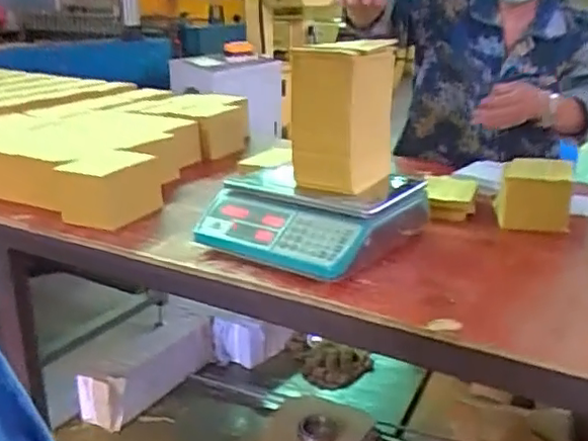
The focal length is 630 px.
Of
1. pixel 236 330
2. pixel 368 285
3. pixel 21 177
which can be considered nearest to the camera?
pixel 368 285

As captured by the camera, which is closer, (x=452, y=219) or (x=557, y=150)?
(x=452, y=219)

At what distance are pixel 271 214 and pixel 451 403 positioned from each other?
65.7cm

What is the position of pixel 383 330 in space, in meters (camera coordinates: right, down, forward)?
(0.120, 0.148, 0.839)

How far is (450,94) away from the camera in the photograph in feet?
4.922

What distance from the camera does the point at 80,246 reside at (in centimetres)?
109.9

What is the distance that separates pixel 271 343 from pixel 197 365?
197 mm

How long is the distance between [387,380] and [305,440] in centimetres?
45.9

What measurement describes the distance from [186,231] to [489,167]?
81.8 cm

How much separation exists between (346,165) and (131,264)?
15.55 inches

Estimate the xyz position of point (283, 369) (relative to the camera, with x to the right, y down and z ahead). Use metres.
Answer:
(-0.027, 0.400, 1.677)

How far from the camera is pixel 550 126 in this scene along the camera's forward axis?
1386 millimetres

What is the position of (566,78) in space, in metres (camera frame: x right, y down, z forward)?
(0.697, -0.364, 1.577)

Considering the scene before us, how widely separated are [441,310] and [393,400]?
743 millimetres

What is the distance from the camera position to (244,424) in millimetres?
1413

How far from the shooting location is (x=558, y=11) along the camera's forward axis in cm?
159.1

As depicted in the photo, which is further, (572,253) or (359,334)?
(572,253)

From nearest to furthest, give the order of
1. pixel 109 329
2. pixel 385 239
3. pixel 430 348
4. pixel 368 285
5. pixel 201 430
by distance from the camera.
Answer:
pixel 430 348 → pixel 368 285 → pixel 385 239 → pixel 201 430 → pixel 109 329

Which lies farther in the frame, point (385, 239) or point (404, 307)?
point (385, 239)

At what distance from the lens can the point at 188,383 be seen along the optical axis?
5.219 feet

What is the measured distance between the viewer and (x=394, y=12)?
1.476 m

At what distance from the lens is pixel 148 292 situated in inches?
87.91

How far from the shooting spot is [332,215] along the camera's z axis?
3.176ft
